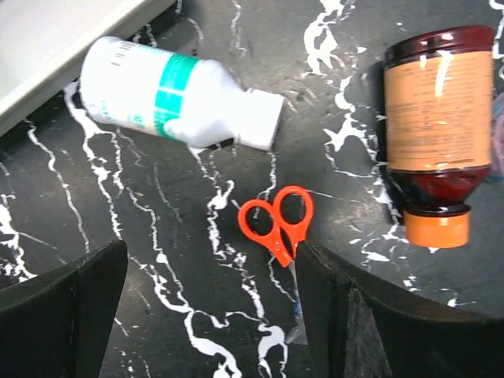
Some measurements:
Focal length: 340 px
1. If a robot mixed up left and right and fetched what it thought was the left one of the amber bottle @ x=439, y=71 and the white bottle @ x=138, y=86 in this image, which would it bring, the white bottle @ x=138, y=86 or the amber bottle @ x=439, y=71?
the amber bottle
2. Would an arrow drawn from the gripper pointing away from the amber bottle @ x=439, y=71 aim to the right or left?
left
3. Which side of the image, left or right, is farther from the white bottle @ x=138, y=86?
right
